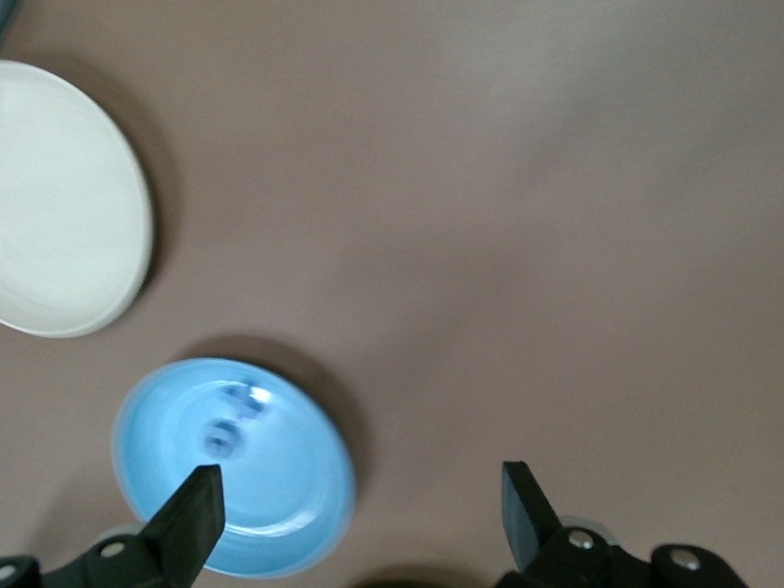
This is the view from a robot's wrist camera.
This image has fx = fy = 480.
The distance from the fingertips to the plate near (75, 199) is 32.6 cm.
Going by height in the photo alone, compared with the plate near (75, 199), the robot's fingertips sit lower.
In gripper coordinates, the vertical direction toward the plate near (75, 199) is up.
